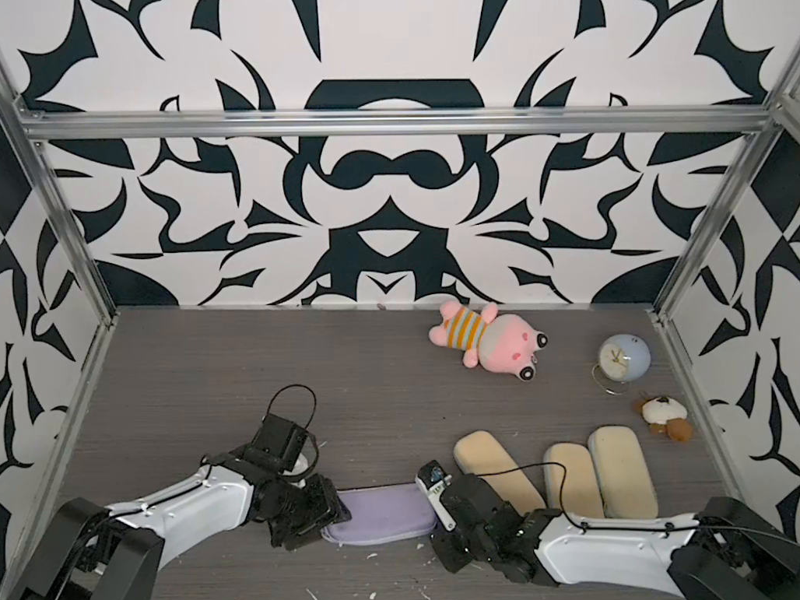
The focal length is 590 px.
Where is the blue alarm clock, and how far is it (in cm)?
(625, 357), 104.5 cm
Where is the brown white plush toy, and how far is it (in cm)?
(664, 415), 103.5 cm
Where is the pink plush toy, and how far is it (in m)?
(507, 343), 1.091 m
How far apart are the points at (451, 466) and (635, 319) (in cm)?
55.6
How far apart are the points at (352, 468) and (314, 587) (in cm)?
21.0
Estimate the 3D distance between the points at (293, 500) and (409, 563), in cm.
22.9
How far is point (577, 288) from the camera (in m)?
1.244
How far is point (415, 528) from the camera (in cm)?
87.6
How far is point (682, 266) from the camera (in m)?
1.168
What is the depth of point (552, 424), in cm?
103.6
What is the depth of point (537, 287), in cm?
124.5
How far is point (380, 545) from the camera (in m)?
0.874
